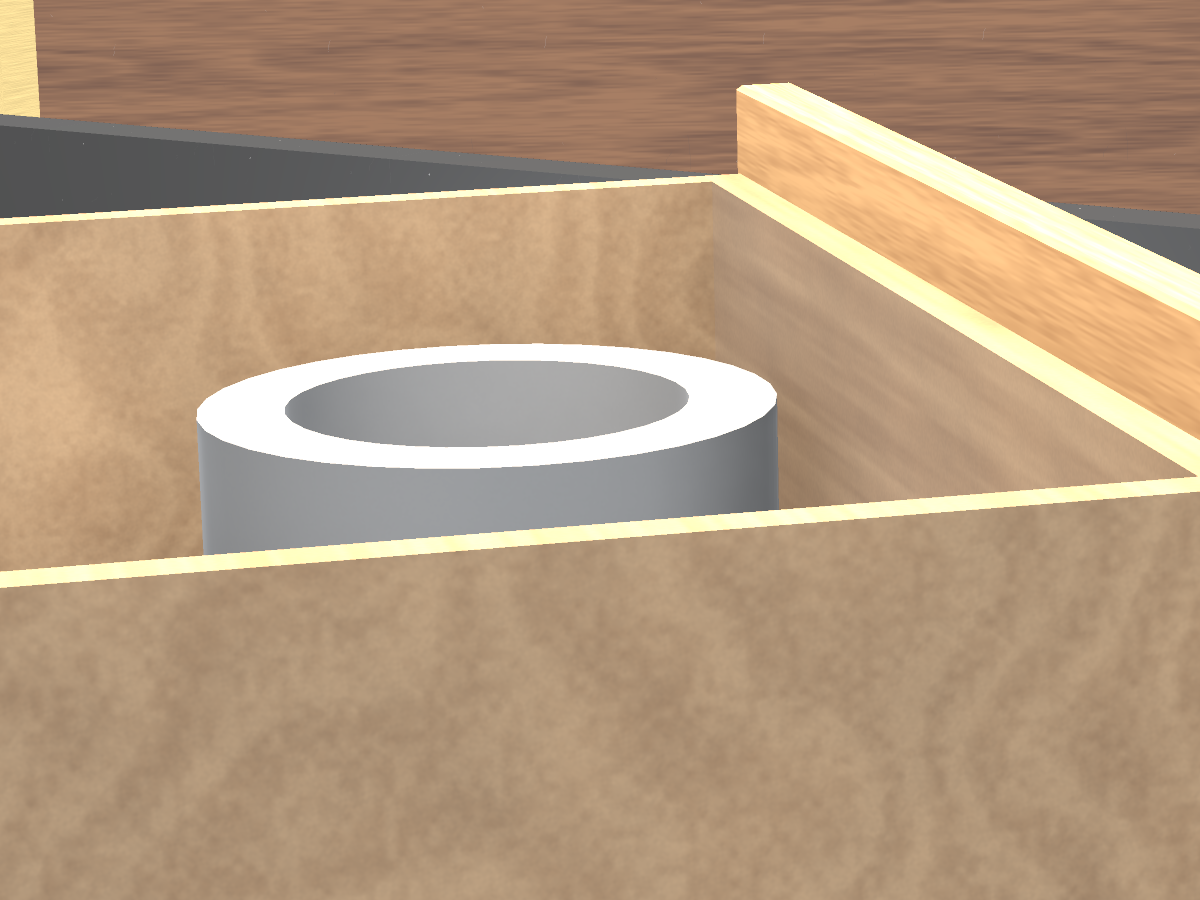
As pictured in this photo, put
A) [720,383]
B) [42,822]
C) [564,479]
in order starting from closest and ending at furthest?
[42,822], [564,479], [720,383]

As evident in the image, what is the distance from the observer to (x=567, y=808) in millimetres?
496

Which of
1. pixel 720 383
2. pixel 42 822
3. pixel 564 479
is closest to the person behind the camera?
pixel 42 822

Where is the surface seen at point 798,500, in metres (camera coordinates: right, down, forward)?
(0.038, 0.010, 0.724)

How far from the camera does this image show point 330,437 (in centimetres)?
68.5

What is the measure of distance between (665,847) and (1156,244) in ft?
1.744

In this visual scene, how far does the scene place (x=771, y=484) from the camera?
701 mm

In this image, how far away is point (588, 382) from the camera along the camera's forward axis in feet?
2.441

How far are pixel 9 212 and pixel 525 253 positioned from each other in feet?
1.698

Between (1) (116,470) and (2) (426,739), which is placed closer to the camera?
(2) (426,739)

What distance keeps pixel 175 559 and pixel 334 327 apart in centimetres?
28.0

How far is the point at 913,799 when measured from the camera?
1.660 ft

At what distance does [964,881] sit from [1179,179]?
3.411 meters

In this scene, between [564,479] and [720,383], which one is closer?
[564,479]

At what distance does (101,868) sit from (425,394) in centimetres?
27.3

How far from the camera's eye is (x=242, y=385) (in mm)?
731

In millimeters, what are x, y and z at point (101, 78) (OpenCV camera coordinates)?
(-515, -384, 3910)

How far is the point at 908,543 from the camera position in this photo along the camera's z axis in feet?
1.634

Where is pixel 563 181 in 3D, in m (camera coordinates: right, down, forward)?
(-0.011, -0.079, 1.113)

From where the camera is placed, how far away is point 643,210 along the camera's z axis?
2.529ft

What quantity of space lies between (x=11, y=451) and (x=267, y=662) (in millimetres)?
282

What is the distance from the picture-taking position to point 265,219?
754 millimetres
